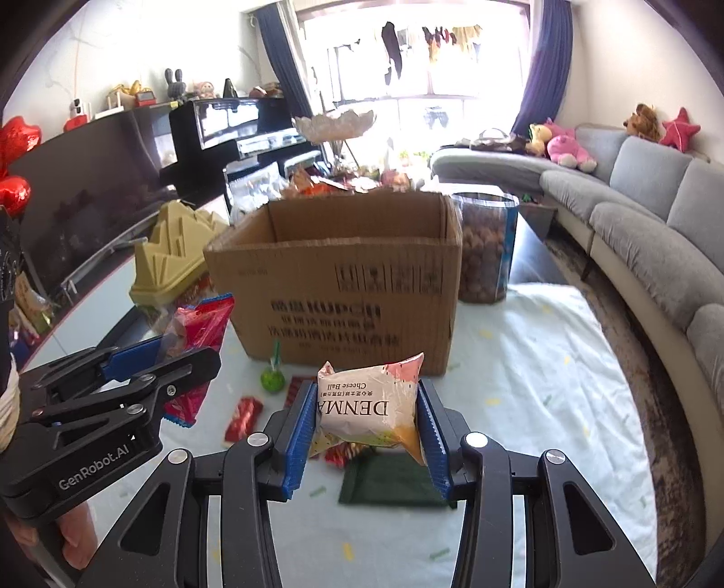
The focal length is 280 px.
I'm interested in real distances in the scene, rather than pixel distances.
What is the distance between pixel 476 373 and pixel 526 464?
0.736 ft

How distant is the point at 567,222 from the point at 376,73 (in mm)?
3167

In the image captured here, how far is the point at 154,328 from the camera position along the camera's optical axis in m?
0.345

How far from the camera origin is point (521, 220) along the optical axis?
0.615 metres

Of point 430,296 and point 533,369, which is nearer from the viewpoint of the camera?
point 430,296

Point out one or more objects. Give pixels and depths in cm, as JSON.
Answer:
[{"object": "dark green flat packet", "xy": [389, 482], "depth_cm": 18.8}, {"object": "stick", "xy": [273, 378], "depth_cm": 27.2}, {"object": "small red wrapper", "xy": [245, 419], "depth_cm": 23.6}, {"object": "pale cheese-ball packet", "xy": [371, 403], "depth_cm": 10.4}, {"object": "open cardboard box", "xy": [349, 290], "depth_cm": 22.4}]

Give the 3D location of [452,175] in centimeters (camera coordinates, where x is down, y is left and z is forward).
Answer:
(-90.7, -57.5, 164.4)

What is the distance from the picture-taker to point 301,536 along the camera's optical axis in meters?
0.161

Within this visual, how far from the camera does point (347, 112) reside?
0.454 m

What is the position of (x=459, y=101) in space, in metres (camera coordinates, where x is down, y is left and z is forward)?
(-2.984, -1.321, 2.970)

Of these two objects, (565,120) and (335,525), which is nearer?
(335,525)

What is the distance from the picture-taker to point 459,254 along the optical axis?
0.190 meters

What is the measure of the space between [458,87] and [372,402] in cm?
426.2

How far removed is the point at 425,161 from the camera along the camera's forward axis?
11.205 ft

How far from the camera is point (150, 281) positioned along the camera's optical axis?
0.293m

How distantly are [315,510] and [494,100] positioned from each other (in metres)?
4.133

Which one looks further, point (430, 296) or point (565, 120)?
point (565, 120)

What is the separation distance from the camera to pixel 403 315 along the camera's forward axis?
0.755 feet
